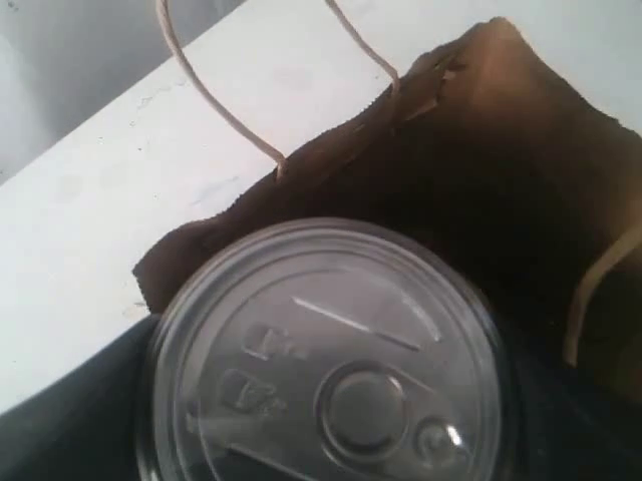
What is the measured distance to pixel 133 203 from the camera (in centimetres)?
51.1

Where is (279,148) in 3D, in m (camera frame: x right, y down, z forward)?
(-0.043, -0.075, 0.528)

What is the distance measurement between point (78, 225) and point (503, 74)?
1.401 feet

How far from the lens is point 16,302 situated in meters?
0.477

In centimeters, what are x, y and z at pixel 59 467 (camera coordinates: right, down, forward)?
(-3.3, 3.1, 6.2)

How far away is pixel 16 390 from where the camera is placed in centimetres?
44.5

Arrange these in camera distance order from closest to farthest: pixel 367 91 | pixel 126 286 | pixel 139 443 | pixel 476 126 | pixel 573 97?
pixel 139 443 < pixel 573 97 < pixel 476 126 < pixel 126 286 < pixel 367 91

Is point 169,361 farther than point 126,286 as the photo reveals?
No

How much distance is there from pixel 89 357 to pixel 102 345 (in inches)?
0.57

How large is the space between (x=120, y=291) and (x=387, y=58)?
0.380 meters

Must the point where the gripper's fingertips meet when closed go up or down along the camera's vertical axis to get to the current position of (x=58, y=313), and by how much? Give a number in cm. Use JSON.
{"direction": "down", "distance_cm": 5.8}

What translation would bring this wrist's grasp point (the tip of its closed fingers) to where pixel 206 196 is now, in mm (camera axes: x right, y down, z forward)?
(-119, -54, 390)

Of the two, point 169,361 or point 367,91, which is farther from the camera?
point 367,91

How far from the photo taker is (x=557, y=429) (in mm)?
74

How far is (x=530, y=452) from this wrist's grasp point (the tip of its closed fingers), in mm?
49

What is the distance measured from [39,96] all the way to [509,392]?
0.625 meters

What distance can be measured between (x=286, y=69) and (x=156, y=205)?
21.3 cm

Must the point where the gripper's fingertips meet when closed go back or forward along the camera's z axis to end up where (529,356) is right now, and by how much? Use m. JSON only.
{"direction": "back", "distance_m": 0.026}

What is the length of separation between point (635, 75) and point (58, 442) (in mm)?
640

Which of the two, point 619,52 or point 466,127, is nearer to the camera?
point 466,127

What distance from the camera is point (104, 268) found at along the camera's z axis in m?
0.486

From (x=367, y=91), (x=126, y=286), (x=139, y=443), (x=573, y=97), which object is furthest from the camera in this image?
(x=367, y=91)

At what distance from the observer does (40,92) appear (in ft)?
1.877

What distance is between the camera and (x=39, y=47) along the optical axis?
0.535 m

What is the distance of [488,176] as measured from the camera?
1.090ft

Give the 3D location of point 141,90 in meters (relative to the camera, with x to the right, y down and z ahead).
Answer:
(-0.203, -0.146, 0.568)

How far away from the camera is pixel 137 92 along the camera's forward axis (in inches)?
22.30
